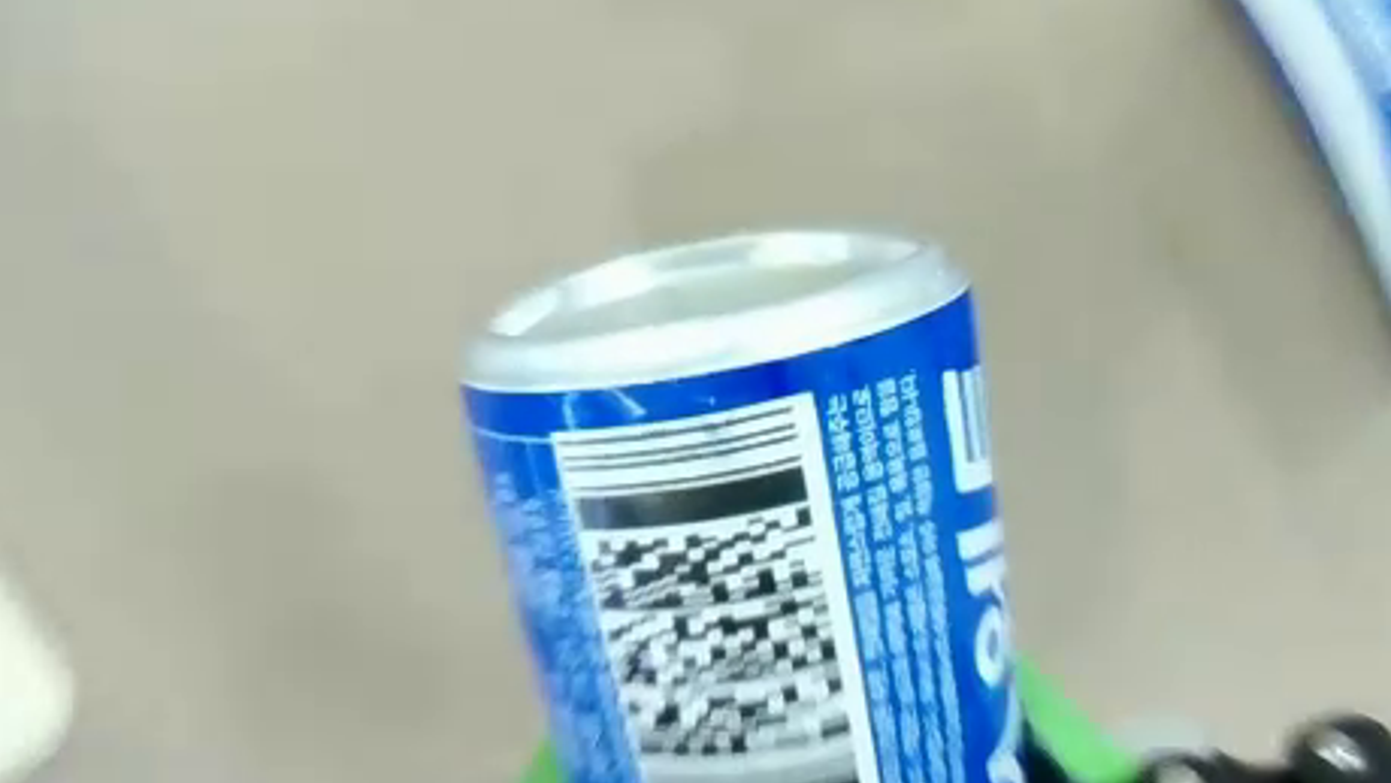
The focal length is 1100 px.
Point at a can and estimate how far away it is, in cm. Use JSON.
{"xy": [733, 436], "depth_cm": 9.5}
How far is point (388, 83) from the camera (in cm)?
23.3
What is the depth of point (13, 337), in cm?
24.4
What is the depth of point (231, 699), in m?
0.27
